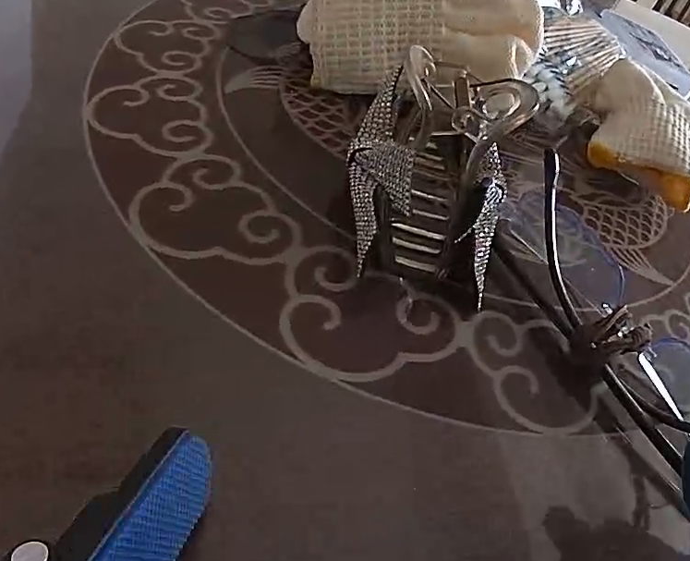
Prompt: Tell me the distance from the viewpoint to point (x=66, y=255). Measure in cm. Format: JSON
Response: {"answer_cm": 15.3}

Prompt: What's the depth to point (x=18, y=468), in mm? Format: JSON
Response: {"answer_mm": 113}

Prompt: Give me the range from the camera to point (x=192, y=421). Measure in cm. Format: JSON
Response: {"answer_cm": 13.3}

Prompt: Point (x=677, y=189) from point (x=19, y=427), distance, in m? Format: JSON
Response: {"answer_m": 0.272}

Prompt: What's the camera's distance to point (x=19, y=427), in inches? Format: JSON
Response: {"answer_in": 4.7}

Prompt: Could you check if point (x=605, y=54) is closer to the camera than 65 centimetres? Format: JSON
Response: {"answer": true}

